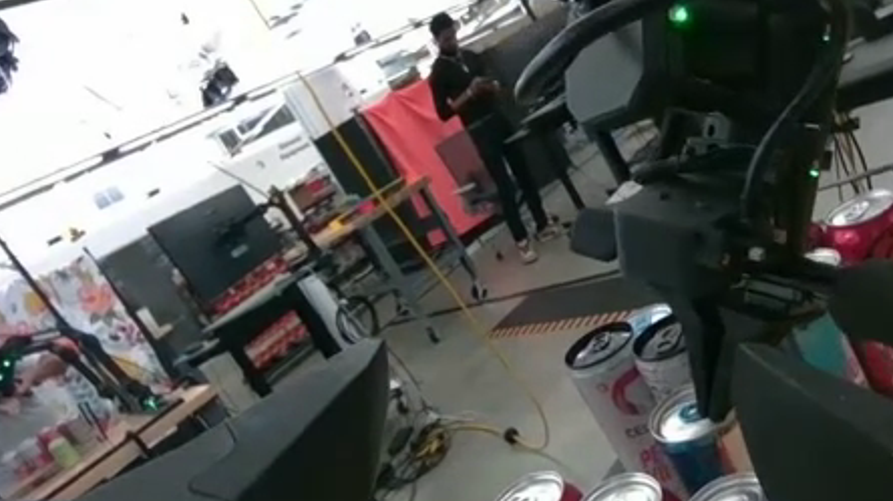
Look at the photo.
How far does the hand need to go straight ahead to be even with the silver can located at (660, 343)? A rough figure will do. Tell me briefly. Around 275 mm to go.
Along the gripper's pointing direction, how far is the fingertip plane from the blue can located at (686, 433)? A rough figure will do. Answer in a sentence. I'd say 202 mm.
Tell me whether the blue can located at (686, 433) sits left of the fingers. Yes or no? no
sideways offset the silver can located at (660, 343) vs gripper
A rough figure will do. Answer in a sentence. It's 90 mm right.
